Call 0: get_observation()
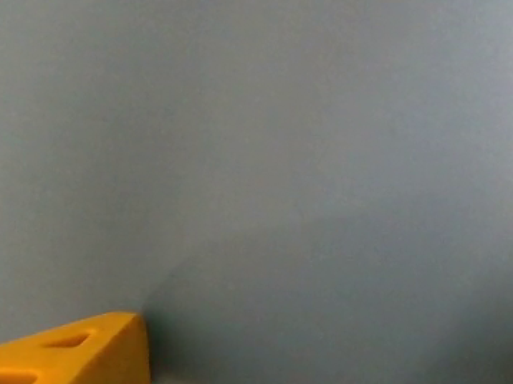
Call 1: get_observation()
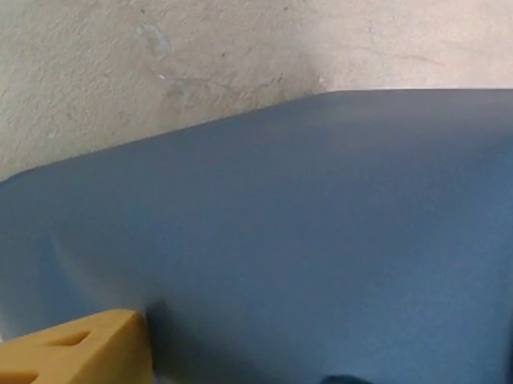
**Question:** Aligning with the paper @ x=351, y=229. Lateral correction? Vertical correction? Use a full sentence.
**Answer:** The lateral and vertical move bringing the gripper in line with the paper @ x=351, y=229 is 0 centimeters to the right and 2 centimeters up.

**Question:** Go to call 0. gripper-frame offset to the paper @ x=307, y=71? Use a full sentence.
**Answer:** The fingertips will meet the paper @ x=307, y=71 after a gripper-frame move of 0 centimeters to the left, 4 centimeters up and 1 centimeter forward.

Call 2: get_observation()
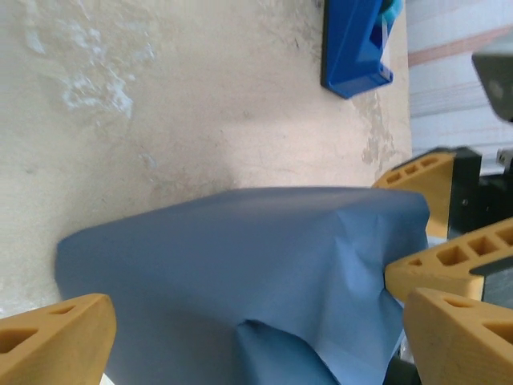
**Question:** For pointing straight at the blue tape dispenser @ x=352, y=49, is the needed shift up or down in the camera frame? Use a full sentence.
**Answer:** As shown by the wrist cam, the gripper reaches the blue tape dispenser @ x=352, y=49 in aim by moving up.

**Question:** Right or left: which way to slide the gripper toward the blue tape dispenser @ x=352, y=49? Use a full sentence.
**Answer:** With respect to the fingers, the blue tape dispenser @ x=352, y=49 is located on the right.

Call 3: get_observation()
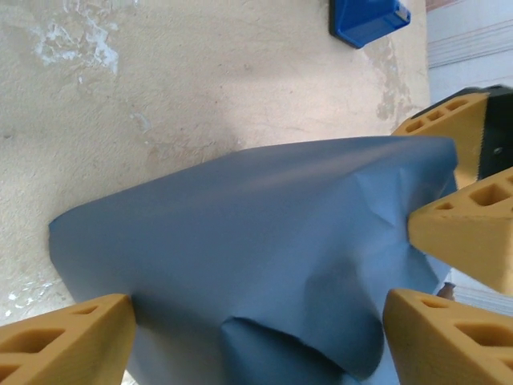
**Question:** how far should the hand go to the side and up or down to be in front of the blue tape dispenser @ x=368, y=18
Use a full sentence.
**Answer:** Centering the claw on the blue tape dispenser @ x=368, y=18 means moving it 11 centimeters to the right and 9 centimeters up.

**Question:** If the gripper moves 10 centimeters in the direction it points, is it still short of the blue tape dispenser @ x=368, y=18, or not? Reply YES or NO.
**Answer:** YES

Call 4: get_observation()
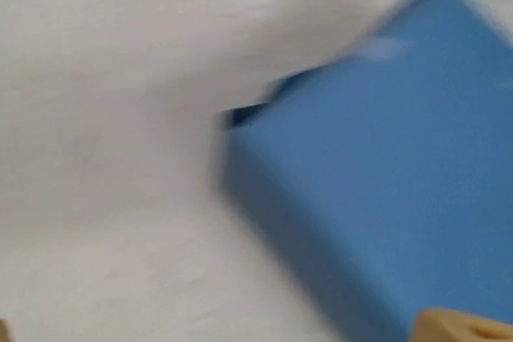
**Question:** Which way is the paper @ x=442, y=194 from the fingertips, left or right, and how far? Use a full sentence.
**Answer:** The off-center distance of the paper @ x=442, y=194 from the gripper centerline is 10 centimeters to the right.

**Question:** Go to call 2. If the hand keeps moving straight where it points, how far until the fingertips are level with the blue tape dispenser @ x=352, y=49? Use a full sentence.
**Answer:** Along the tool axis, the blue tape dispenser @ x=352, y=49 sits beyond the tool tip by 32 centimeters.

